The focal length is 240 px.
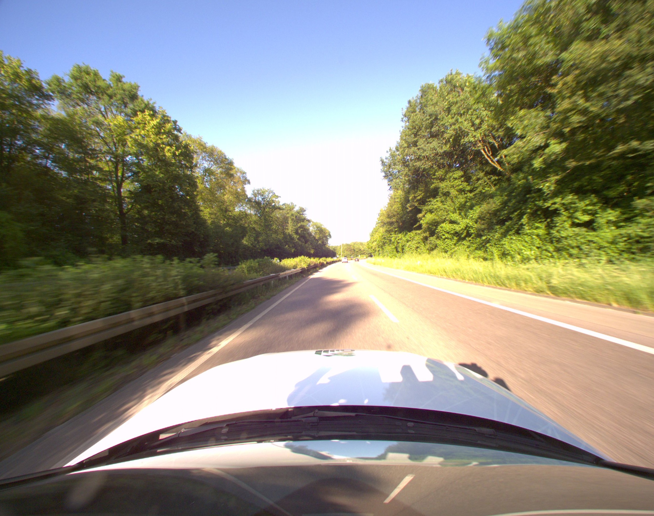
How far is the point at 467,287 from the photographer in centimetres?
1229

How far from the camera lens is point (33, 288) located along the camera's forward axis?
3189mm

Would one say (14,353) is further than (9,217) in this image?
No

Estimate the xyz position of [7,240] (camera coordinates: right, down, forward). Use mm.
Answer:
(-19902, -968, 15049)

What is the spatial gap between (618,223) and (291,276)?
713 inches

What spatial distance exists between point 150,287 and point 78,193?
27807 mm

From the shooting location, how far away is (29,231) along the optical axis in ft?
61.7

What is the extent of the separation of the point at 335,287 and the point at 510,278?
8387 mm

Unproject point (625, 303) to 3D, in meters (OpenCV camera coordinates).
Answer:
(8.33, 1.31, 6.93)

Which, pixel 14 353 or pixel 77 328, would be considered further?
pixel 77 328

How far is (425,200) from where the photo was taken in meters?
32.1

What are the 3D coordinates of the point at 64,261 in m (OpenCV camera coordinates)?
(-21.02, 0.39, 19.26)

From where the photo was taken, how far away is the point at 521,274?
10.9m

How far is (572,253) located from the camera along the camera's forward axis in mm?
12318

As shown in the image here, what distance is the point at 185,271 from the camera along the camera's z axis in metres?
5.07

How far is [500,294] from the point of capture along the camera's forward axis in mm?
9800

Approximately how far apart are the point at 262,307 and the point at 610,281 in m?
10.7

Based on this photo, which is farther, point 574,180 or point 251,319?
point 574,180

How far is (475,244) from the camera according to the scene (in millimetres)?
20939

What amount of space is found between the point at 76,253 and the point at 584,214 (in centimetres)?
3759

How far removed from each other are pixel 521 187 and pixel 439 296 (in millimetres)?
11183

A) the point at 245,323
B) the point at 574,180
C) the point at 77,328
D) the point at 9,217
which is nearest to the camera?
the point at 77,328

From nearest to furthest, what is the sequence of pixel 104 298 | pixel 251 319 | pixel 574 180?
1. pixel 104 298
2. pixel 251 319
3. pixel 574 180
